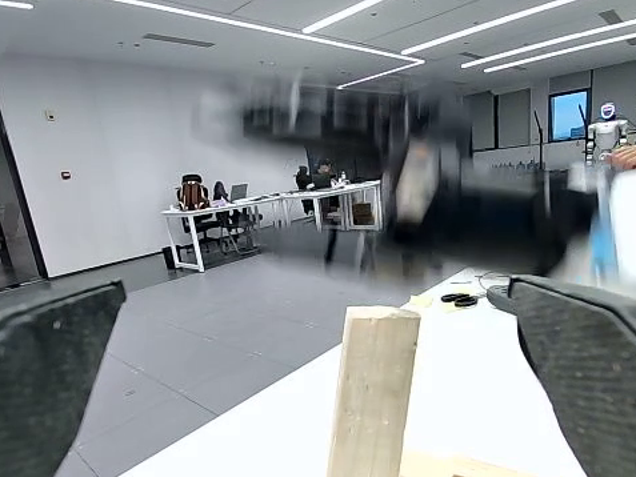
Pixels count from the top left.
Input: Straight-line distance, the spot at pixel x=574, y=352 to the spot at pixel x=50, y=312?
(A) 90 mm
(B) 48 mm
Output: A
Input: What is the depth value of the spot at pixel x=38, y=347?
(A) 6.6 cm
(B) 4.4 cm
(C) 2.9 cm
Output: A
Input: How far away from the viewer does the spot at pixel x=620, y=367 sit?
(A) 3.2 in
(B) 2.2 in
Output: B
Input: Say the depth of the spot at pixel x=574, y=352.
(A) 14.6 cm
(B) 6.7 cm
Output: B
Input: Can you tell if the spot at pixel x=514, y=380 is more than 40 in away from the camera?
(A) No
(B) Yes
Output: A
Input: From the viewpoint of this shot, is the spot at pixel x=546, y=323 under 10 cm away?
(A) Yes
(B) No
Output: A
